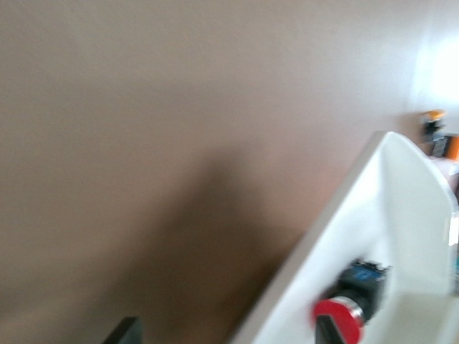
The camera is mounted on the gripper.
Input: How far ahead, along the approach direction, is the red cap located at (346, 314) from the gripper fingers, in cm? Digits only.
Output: 6.2
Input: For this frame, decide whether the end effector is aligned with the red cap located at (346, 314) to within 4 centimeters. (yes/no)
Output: no
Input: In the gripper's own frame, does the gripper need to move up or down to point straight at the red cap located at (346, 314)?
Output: down
